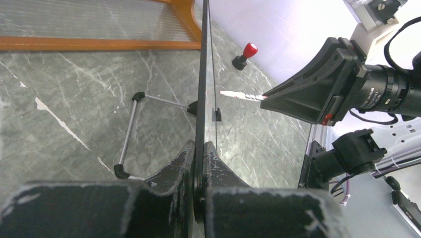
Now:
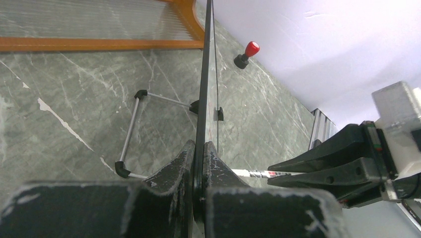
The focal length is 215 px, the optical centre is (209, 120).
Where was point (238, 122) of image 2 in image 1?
[236, 123]
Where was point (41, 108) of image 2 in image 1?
[39, 108]
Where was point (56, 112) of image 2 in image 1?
[53, 112]
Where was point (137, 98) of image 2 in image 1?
[134, 100]
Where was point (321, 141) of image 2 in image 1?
[319, 142]
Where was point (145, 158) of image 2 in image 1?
[142, 158]
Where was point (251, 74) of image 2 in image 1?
[249, 75]
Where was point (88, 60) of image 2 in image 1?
[86, 60]
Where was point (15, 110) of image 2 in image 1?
[12, 109]
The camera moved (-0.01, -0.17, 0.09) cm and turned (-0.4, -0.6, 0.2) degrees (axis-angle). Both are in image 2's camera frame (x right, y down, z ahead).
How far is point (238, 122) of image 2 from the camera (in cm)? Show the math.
In image 1: (236, 123)
Lens distortion: small
Corrected for the turn = (236, 123) rotated by (0.4, 0.6, -0.2) degrees = (238, 121)
Shift in y = 121 - 122 = -1 px, too small to triangulate
Estimated depth ~ 48.2 cm
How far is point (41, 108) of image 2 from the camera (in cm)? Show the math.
In image 1: (39, 108)
Lens distortion: small
Corrected for the turn = (39, 108) rotated by (0.4, 0.6, -0.2) degrees = (43, 107)
Shift in x = 43 - 41 = 2 px, too small to triangulate
Estimated depth ~ 27.5 cm
